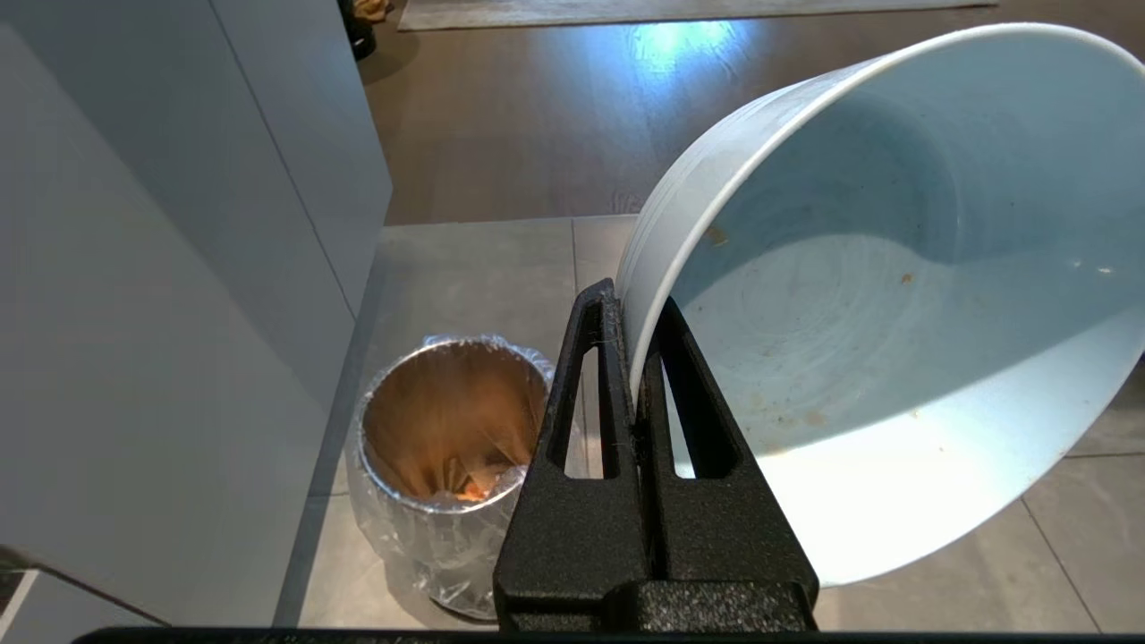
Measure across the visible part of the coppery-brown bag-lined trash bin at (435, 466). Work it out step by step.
Actual span ≈ 24.4 cm
Edges: (410, 572), (466, 337)
Span in the image = √((466 - 410)² + (572 - 337)²) = 242 px
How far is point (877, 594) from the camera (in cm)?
72.6
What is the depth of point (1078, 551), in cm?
75.0
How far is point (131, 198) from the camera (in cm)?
44.0
